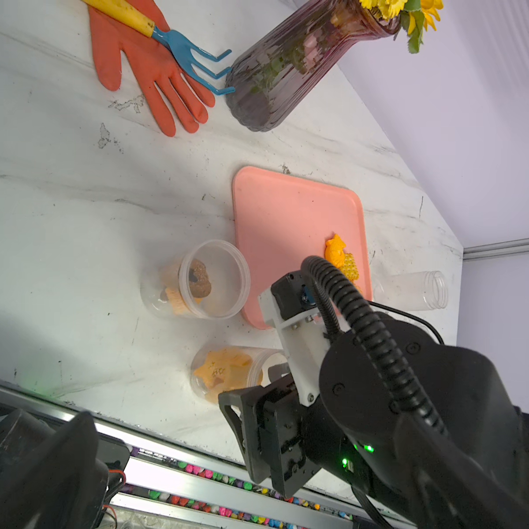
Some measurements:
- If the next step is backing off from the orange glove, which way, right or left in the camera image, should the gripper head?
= right
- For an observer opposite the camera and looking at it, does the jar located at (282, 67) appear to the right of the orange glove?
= no
